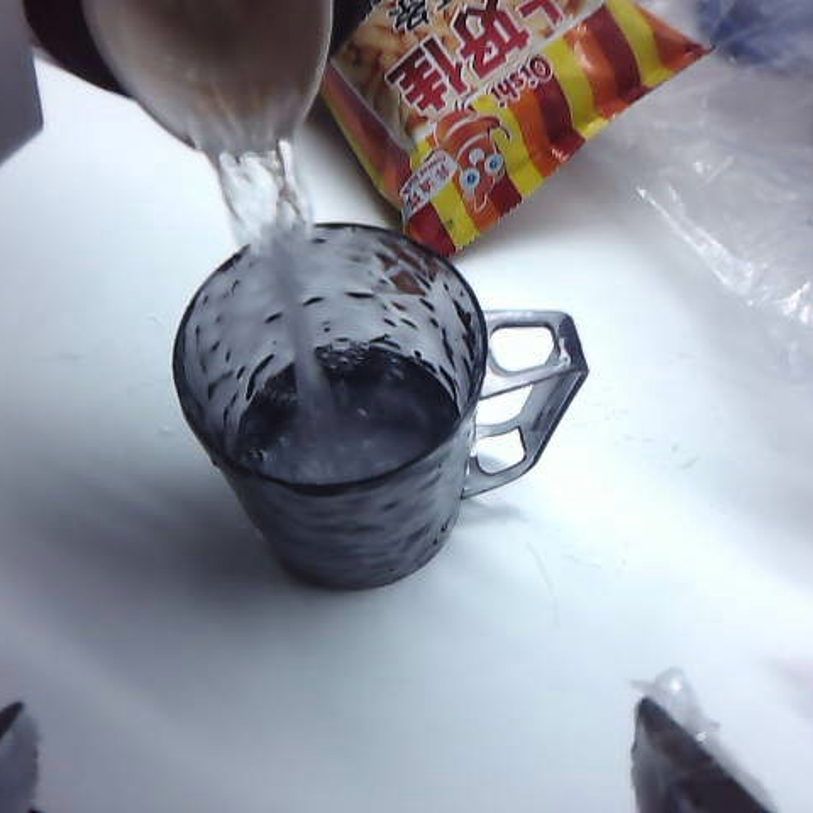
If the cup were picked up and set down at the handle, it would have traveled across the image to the right.
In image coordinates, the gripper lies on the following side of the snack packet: left.
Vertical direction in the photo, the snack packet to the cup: down.
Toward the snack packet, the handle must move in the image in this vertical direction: up.
